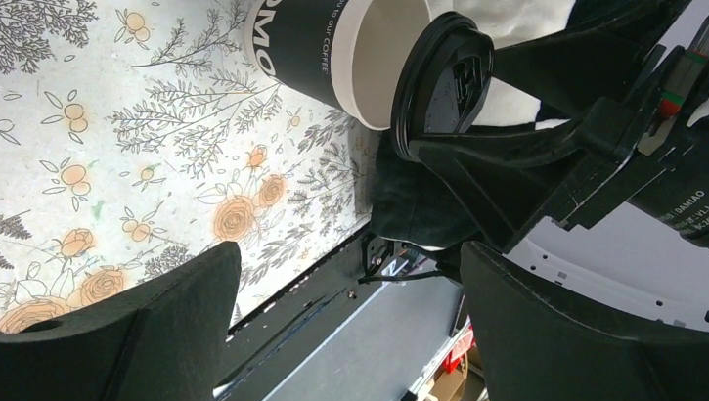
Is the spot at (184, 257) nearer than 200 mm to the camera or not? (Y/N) N
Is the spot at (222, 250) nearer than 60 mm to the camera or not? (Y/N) N
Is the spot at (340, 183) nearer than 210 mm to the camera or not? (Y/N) N
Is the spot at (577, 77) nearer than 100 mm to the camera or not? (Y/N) N
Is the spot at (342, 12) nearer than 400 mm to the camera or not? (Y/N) Y
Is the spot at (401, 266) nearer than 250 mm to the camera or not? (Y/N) N
